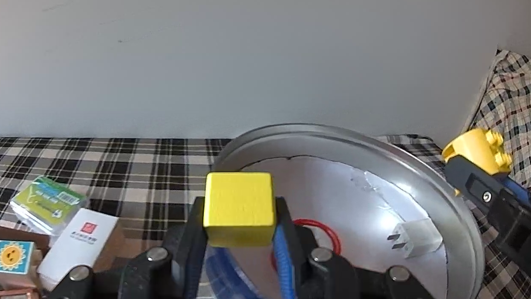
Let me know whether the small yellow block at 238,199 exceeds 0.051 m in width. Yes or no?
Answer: No
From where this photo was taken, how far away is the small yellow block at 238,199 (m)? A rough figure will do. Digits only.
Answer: 0.10
